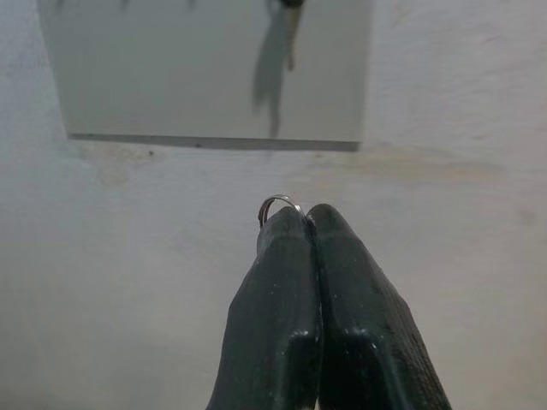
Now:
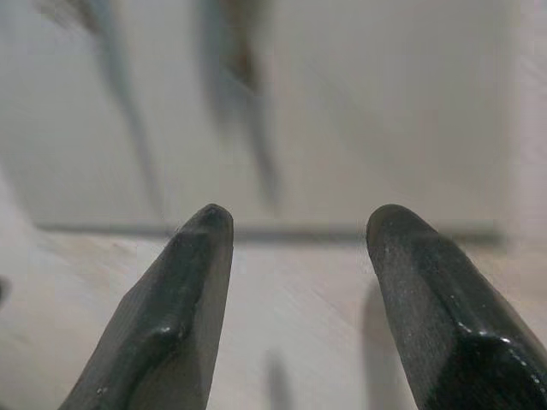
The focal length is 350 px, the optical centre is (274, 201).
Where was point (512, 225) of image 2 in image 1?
[302, 121]
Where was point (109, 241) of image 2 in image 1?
[78, 146]
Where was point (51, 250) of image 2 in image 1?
[11, 158]
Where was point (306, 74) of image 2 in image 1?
[225, 49]
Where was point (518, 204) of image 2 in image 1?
[303, 112]
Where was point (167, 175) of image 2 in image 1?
[139, 96]
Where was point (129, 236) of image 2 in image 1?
[97, 140]
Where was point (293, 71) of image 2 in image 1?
[219, 47]
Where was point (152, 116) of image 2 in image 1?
[137, 60]
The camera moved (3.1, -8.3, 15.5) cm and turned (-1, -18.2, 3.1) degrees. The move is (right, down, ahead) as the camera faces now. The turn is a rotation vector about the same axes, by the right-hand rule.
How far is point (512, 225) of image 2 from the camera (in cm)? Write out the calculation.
In image 1: (302, 121)
Lens distortion: small
Corrected for the turn = (302, 121) rotated by (1, 18.2, -3.1) degrees = (416, 103)
Disparity in y = 103 - 225 = -122 px
Pixels from centre = 103 - 201 = -98 px
Depth = (focal length * move down - pixels from centre * move ahead) / disparity = (350 * (-8.3) - (-98) * 15.5) / (-122) = (-2905 - (-1519)) / (-122) = -1386 / (-122) = 11.4 cm
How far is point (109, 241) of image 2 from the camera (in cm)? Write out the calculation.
In image 1: (78, 146)
Lens distortion: small
Corrected for the turn = (78, 146) rotated by (1, 18.2, -3.1) degrees = (203, 153)
Disparity in x = 203 - 109 = 94 px
Pixels from centre = 203 - 274 = -71 px
Depth = (focal length * move right - pixels from centre * move ahead) / disparity = (350 * 3.1 - (-71) * 15.5) / 94 = (1085 - (-1100.5)) / 94 = 2185.5 / 94 = 23.2 cm
